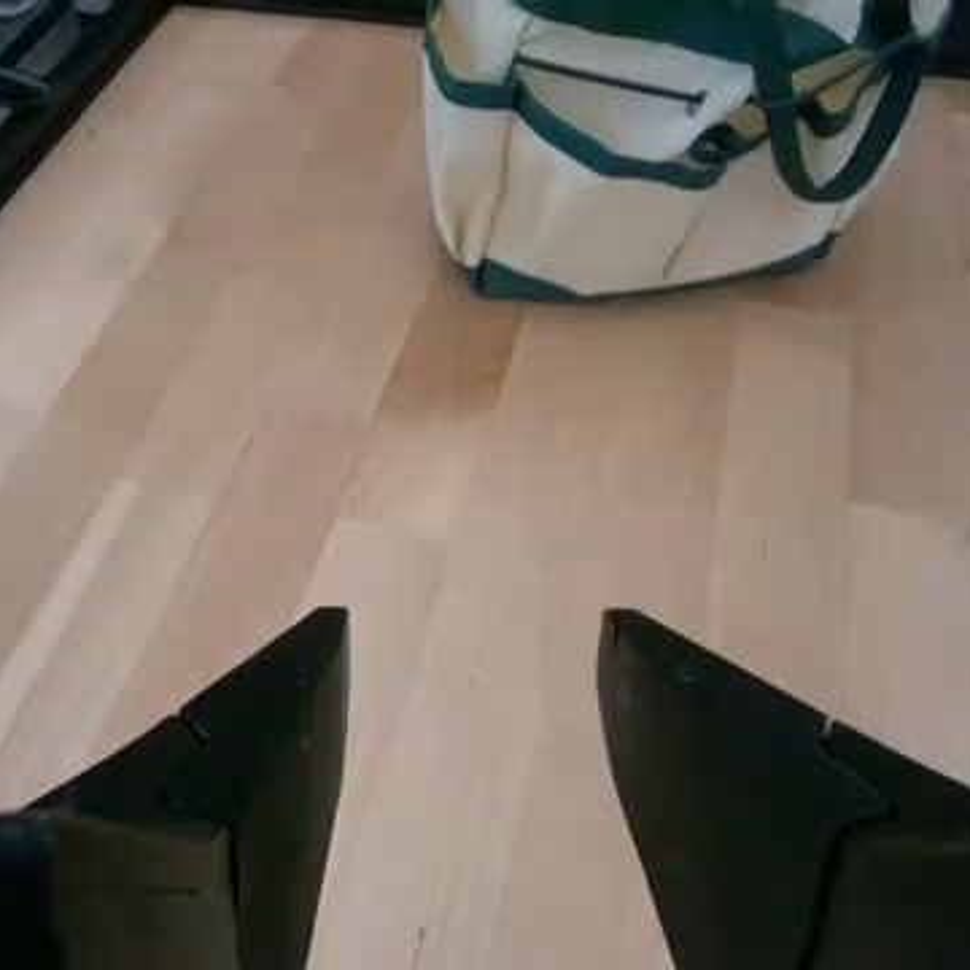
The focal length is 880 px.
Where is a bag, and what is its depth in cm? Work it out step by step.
Location: (661, 133)
Edges: (429, 149), (893, 149)
Size in pixels = 893 - 429 = 464 px
Actual size ≈ 17.4 cm
Distance from the camera = focal length * actual size / size in pixels = 880 * 17.4 / 464 = 33.0 cm
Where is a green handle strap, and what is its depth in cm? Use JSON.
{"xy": [774, 82], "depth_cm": 28.8}
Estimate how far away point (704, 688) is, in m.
0.081
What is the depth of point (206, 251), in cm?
43.5
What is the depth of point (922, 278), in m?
0.394
